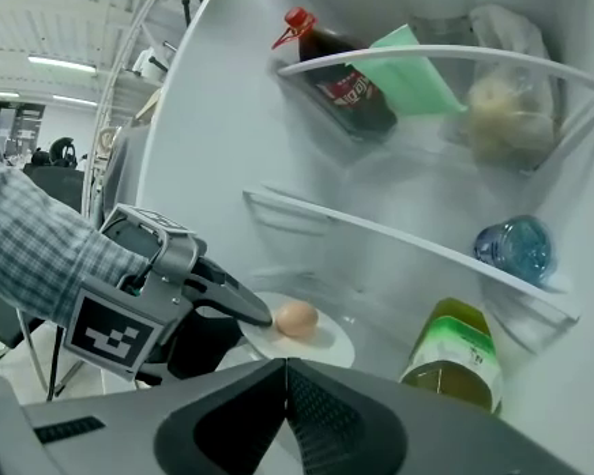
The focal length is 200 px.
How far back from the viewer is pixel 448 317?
0.199 metres

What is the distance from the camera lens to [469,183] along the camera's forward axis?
0.341 metres

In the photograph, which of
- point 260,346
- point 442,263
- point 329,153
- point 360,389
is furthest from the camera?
point 329,153

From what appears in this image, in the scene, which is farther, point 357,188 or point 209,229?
point 357,188

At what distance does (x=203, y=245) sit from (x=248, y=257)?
0.603 ft

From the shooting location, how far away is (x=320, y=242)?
1.757 ft

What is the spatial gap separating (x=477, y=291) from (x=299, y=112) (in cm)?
47.2

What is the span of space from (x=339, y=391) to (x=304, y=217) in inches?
15.53

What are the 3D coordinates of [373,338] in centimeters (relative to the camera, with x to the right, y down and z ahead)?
(16.3, 20.6, 38.6)

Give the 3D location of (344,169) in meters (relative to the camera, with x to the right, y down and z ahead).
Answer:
(0.116, -0.170, 0.504)

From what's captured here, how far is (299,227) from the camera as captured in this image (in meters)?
0.449

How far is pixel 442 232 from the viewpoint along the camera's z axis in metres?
0.372

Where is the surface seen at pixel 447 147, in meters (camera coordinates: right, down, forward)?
(0.310, -0.193, 0.367)

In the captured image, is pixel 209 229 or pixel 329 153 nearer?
pixel 209 229

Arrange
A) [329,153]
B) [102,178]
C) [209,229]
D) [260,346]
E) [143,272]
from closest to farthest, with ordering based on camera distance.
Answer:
1. [143,272]
2. [260,346]
3. [209,229]
4. [329,153]
5. [102,178]

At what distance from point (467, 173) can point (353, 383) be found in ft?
1.498

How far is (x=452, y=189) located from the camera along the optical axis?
0.361 metres

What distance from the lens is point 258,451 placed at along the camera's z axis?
2.66 inches

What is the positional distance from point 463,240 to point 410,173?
6.92 inches

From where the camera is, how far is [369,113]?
36.4cm

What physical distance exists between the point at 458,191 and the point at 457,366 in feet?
1.188

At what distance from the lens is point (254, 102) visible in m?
0.282
